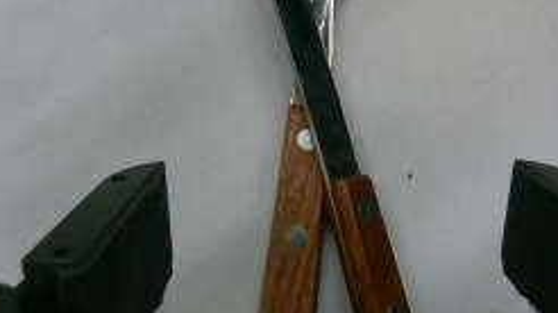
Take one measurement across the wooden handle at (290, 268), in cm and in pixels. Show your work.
True span ~ 1.5 cm
Endpoints: (265, 265), (319, 272)
Apparent span = sqrt((319 - 265)**2 + (272 - 265)**2) = 54 px
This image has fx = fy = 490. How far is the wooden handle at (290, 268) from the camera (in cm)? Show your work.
Distance = focal length * true span / apparent span = 490 * 1.5 / 54 = 13.6 cm
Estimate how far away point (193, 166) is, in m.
0.147
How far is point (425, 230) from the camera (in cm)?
14.5
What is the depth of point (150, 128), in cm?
14.9
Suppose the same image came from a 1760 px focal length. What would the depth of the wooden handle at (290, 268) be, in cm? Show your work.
Distance = focal length * true span / apparent span = 1760 * 1.5 / 54 = 48.9 cm
